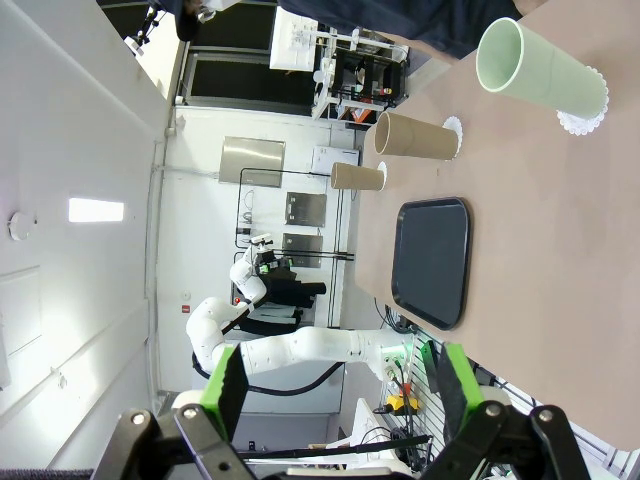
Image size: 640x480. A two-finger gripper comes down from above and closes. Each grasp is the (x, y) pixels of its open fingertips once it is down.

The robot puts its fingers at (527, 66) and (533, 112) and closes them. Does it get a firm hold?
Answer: Yes

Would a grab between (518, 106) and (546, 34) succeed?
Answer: Yes

